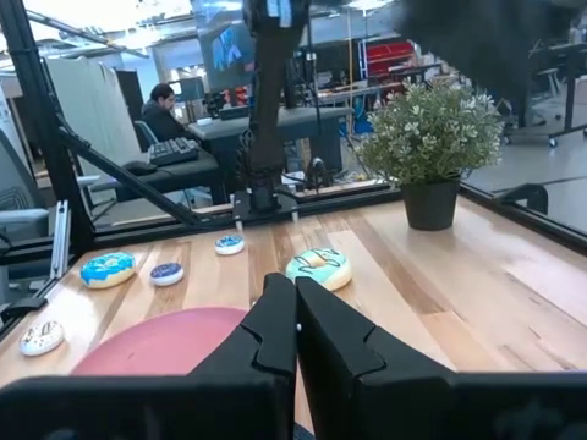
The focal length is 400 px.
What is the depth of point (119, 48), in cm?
403.7
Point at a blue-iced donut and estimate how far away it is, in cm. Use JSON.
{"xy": [109, 269], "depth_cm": 60.8}
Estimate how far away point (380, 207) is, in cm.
75.0
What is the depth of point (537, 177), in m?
3.004
